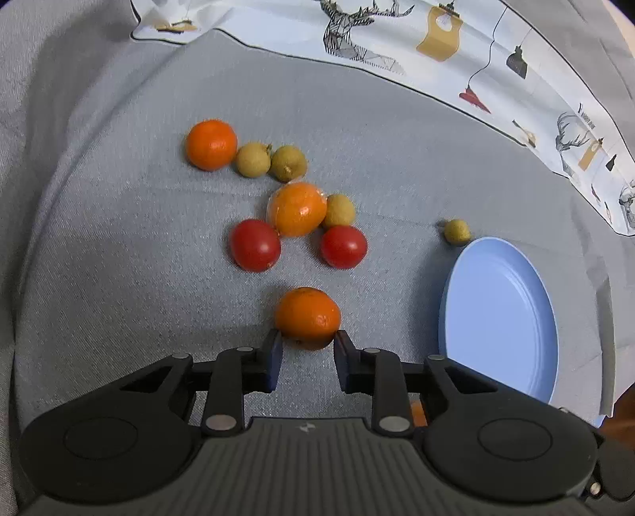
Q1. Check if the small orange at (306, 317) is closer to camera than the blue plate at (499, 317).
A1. Yes

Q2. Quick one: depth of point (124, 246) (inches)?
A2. 6.5 in

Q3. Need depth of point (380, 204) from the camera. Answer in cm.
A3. 25.0 cm

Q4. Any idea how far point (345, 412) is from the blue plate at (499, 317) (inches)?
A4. 7.3 in

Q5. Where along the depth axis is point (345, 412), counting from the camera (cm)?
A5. 18.0 cm

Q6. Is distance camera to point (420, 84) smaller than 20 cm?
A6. No

